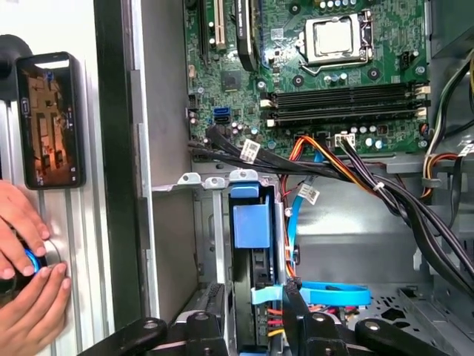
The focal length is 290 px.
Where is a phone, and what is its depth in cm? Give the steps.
Location: (51, 119)
Endpoints: (44, 54), (56, 188)
Span in the image = √((56 − 44)² + (188 − 54)²) = 135 px
Real span ≈ 16.6 cm
Distance from the camera = focal length × real span / span in the image = 290 × 16.6 / 135 = 35.7 cm
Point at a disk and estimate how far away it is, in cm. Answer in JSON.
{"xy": [252, 226], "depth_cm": 17.8}
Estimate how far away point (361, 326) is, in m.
0.101
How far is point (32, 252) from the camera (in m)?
0.354
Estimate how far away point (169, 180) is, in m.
0.264
